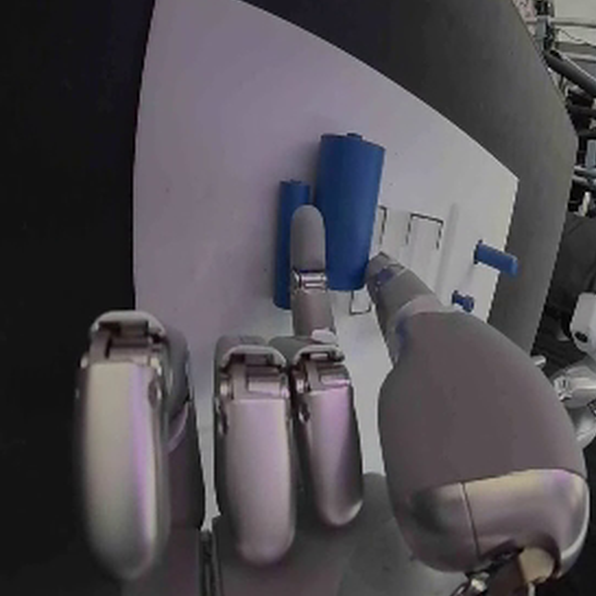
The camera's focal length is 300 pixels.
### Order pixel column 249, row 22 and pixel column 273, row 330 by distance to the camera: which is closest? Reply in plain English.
Pixel column 249, row 22, I think.

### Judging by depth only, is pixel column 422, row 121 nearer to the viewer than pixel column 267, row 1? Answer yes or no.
No

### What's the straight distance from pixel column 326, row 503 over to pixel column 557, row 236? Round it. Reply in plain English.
Just about 72 cm.

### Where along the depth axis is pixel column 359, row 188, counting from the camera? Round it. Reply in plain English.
Roughly 13 cm.

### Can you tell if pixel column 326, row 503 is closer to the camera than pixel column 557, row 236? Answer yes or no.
Yes

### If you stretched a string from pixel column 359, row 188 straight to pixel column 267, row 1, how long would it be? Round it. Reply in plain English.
Just about 8 cm.

